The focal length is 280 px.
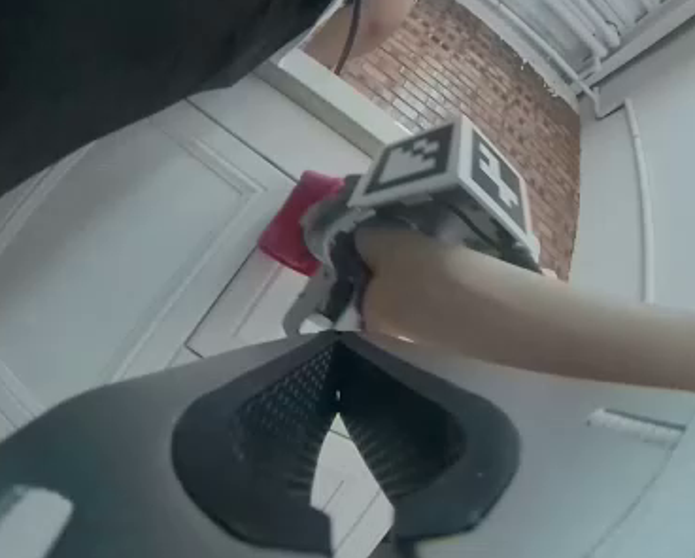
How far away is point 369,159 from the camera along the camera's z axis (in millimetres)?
362

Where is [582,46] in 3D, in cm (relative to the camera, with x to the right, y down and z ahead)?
(167.3, -144.6, 120.4)

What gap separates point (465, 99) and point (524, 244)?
4.297 feet

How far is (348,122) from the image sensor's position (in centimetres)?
32.0

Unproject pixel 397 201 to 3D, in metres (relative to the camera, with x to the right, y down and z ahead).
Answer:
(0.025, -0.038, 0.137)

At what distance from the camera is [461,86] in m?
1.08

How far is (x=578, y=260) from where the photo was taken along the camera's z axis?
1.20 metres

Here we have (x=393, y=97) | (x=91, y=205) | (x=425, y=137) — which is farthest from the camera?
(x=393, y=97)

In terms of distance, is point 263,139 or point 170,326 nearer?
point 170,326

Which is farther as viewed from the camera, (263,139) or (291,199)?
(263,139)

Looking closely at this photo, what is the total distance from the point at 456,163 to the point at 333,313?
0.11m

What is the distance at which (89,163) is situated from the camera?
0.24 meters

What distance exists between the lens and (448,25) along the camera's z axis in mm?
1097

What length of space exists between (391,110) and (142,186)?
37.19 inches

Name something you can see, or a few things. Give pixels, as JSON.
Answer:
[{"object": "cloth", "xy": [301, 224]}]

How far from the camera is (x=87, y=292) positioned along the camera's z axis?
0.815 feet

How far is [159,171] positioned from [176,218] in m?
0.06

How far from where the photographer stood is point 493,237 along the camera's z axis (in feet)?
0.46
